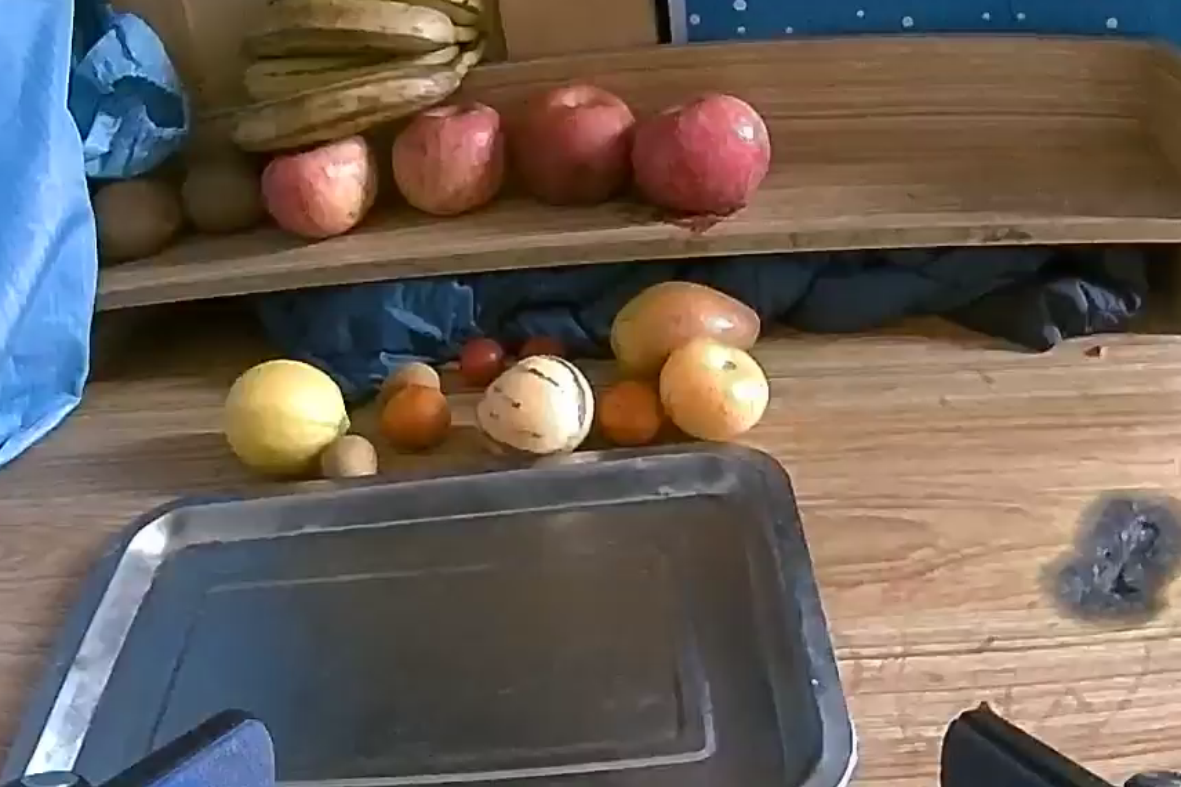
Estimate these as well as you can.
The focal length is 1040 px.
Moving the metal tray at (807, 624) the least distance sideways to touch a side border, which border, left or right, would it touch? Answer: right
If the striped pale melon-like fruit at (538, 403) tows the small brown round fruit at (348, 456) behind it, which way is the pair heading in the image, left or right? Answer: right
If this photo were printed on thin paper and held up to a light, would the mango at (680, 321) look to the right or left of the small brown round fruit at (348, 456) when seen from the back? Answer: left
